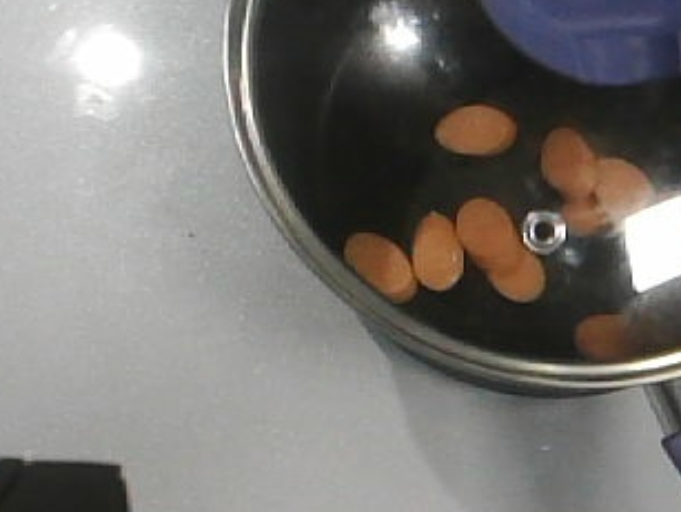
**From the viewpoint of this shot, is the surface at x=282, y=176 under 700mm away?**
Yes

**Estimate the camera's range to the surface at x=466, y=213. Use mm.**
340

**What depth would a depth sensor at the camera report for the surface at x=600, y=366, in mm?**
250

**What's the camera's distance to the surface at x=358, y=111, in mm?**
346

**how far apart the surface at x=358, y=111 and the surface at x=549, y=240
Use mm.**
73

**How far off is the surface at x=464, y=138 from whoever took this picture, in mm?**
346

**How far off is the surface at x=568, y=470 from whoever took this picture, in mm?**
328

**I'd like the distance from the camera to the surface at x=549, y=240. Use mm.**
331

